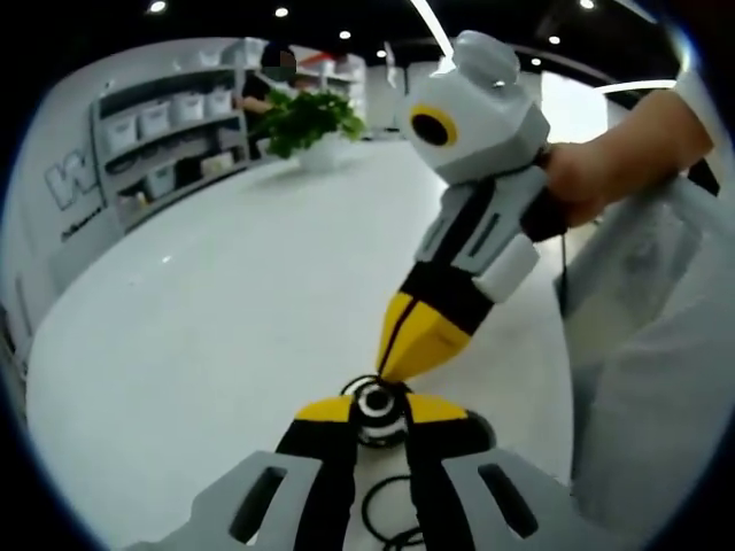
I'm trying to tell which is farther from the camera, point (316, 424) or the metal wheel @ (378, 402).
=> metal wheel @ (378, 402)
